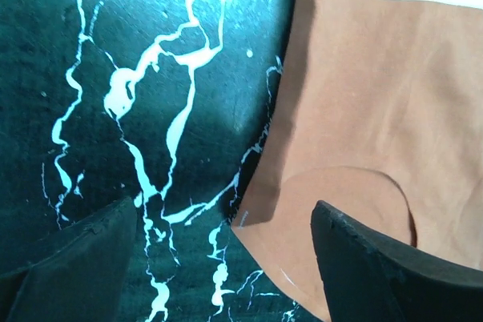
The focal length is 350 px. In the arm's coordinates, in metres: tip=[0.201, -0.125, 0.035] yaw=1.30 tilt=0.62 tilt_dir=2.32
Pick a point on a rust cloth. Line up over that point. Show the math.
Rust cloth: pixel (421, 130)
Going straight down, the gripper lands at: (206, 186)
Gap right in the image ≈ 0.132 m
Gap up in the image ≈ 0.017 m
Image right, in the arm's axes = (cos(yaw), sin(yaw)) = (cos(1.30), sin(1.30)) = (0.267, 0.964)
Image up, in the arm's axes = (-sin(yaw), cos(yaw)) = (-0.964, 0.267)
Move = gap right × image right + gap up × image up = 0.132 × (0.267, 0.964) + 0.017 × (-0.964, 0.267) = (0.019, 0.132) m
Goal = tip + move = (0.201, -0.125) + (0.019, 0.132) = (0.220, 0.007) m
Distance to move = √(0.019² + 0.132²) = 0.133 m
Lined up already (within 0.02 m)? 0.133 ≥ 0.02, so no
